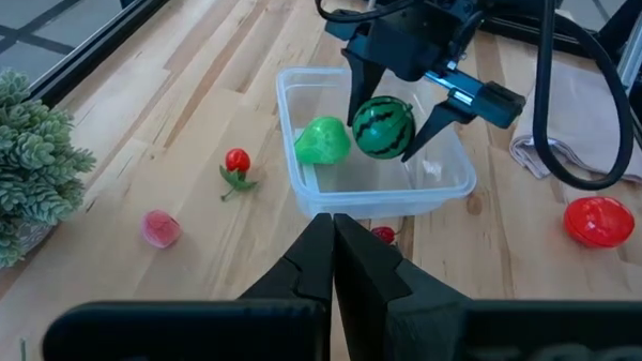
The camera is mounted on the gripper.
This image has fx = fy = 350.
Q: Moving the red ball seen at column 597, row 217 toward the striped green melon ball seen at column 383, row 125: is that a move to the left or to the right in this view? Return JSON.
A: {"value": "left"}
Q: which way does the striped green melon ball seen at column 383, row 125 move in the image to get to the red ball seen at column 597, row 217, up or down? Return JSON.
A: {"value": "down"}
